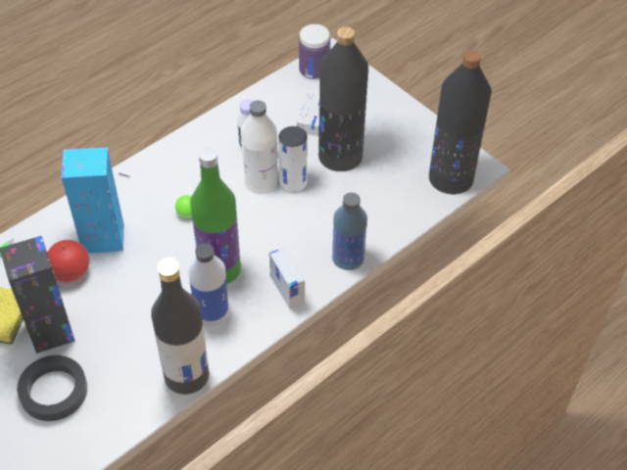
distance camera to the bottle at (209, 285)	1.66 meters
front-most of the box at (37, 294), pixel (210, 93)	The box at (37, 294)
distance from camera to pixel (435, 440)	1.71 meters
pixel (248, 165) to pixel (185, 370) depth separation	0.28 meters
